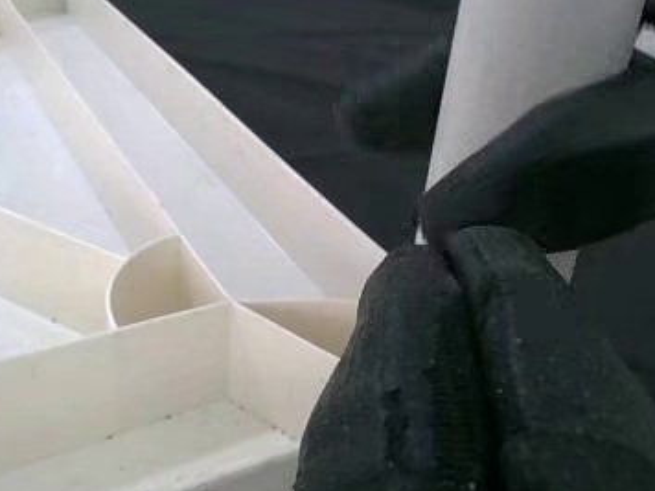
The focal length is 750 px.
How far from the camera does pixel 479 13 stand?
137 millimetres

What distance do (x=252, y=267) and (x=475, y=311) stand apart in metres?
0.182

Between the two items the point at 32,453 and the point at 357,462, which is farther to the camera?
the point at 32,453

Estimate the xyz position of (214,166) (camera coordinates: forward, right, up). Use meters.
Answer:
(0.310, -0.045, 0.032)

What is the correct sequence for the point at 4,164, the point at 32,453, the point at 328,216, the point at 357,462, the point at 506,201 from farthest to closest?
the point at 4,164 → the point at 328,216 → the point at 32,453 → the point at 506,201 → the point at 357,462

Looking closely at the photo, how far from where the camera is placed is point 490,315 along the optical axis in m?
0.071

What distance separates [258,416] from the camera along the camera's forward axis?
188 millimetres

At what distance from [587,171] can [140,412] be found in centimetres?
11.8

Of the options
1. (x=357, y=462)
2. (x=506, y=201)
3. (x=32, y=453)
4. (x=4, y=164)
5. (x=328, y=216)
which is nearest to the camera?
(x=357, y=462)

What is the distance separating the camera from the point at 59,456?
0.175m

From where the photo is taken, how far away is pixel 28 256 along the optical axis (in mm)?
228

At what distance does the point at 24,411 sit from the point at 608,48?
14.1 cm

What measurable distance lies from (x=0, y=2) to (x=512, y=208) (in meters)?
0.396

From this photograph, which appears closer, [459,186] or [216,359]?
[459,186]

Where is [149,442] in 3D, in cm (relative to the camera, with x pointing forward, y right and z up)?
(18.0, -4.0, -4.5)

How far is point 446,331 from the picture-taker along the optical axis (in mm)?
72

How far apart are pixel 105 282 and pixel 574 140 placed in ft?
0.464

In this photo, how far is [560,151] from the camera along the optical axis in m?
0.118

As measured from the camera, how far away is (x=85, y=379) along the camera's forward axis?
0.174 m

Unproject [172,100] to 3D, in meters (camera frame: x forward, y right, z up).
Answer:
(0.351, -0.071, 0.067)

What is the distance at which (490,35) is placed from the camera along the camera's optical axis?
13.5cm

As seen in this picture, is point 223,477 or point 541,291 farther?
point 223,477
